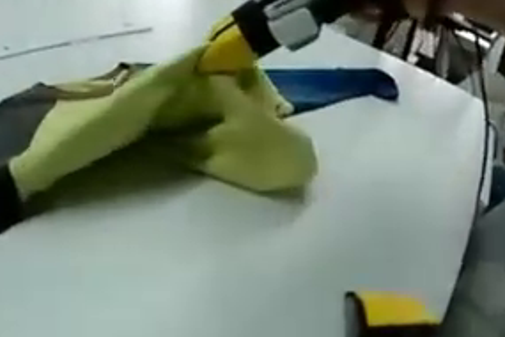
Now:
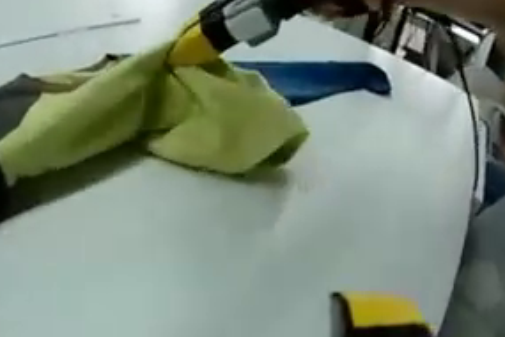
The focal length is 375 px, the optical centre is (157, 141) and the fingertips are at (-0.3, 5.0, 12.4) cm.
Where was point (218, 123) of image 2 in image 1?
[233, 132]
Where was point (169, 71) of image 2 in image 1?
[197, 79]
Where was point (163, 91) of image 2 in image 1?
[186, 100]
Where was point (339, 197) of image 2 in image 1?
[346, 204]
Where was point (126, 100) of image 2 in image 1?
[150, 109]
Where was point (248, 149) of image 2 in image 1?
[260, 159]
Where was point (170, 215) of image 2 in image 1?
[185, 223]
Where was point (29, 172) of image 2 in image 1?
[48, 178]
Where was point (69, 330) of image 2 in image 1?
[81, 329]
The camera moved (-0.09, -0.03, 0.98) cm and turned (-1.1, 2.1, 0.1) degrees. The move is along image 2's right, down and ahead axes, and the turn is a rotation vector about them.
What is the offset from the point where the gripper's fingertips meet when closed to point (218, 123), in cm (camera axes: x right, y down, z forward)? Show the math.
Same point in image 1: (233, 132)
Lens distortion: small
Corrected for the turn = (233, 132) rotated by (1.1, -2.1, -0.1) degrees = (219, 125)
Disparity in y = 125 - 123 = 2 px, too small to triangulate
Depth by eye ≈ 28.2 cm
Right of the camera = (x - centre x) × depth / focal length = (218 - 157) × 28.2 / 375 = 4.6 cm
Down from the camera = (y - centre y) × depth / focal length = (123 - 141) × 28.2 / 375 = -1.4 cm
Offset = (right, down, depth) - fingertips = (4.6, -1.4, 28.2) - (-0.3, 5.0, 12.4) = (4.9, -6.4, 15.8) cm
Is that point where the fingertips would close? no
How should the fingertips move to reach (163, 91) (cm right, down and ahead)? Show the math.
Same point in image 1: (186, 100)
Lens distortion: small
Corrected for the turn = (186, 100) rotated by (1.1, -2.1, -0.1) degrees = (172, 93)
Disparity in x = 172 - 163 = 9 px, too small to triangulate
Depth by eye ≈ 30.3 cm
Right of the camera = (x - centre x) × depth / focal length = (163 - 157) × 30.3 / 375 = 0.5 cm
Down from the camera = (y - centre y) × depth / focal length = (91 - 141) × 30.3 / 375 = -4.0 cm
Offset = (right, down, depth) - fingertips = (0.5, -4.0, 30.3) - (-0.3, 5.0, 12.4) = (0.8, -9.0, 17.9) cm
Is that point where the fingertips would close? no
